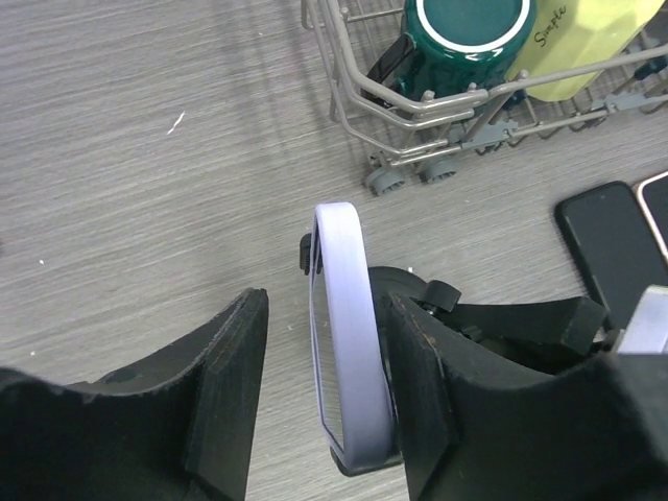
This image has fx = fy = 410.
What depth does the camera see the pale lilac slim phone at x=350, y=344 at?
Roughly 13.2 cm.
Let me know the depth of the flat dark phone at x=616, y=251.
Its depth is about 36.0 cm.
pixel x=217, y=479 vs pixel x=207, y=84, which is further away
Pixel x=207, y=84 is further.
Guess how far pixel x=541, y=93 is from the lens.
33.2 cm or so.
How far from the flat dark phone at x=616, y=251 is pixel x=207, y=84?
Approximately 39.2 cm.
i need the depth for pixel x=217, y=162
The camera is 35.2 cm from pixel x=217, y=162.
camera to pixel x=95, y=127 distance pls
Somewhere near 34.7 cm.
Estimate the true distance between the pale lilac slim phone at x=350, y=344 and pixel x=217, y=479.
~5.9 cm
